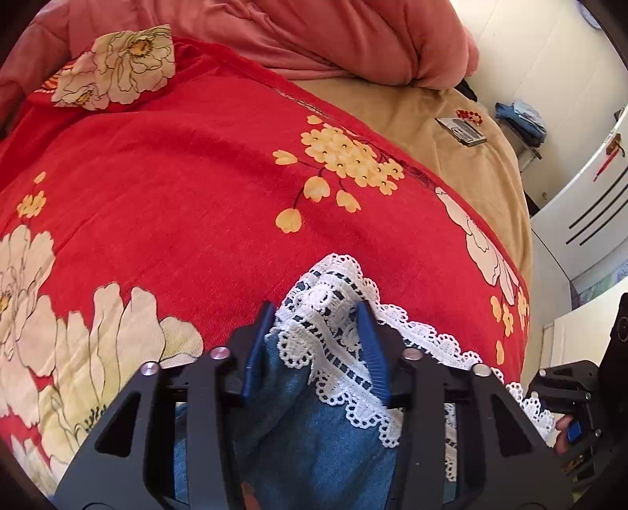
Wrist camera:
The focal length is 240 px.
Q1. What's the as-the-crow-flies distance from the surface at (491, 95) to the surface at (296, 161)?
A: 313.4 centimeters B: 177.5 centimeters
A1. B

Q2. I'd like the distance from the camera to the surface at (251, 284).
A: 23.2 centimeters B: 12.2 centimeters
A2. B

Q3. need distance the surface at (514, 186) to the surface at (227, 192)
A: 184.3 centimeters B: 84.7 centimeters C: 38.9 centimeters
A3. C

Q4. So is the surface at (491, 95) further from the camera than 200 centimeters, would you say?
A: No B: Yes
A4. A

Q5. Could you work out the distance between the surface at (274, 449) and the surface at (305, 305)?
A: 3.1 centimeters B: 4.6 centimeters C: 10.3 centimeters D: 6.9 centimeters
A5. D

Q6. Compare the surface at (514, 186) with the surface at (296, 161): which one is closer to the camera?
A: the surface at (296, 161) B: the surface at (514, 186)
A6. A

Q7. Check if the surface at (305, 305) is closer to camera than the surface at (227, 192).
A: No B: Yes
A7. B

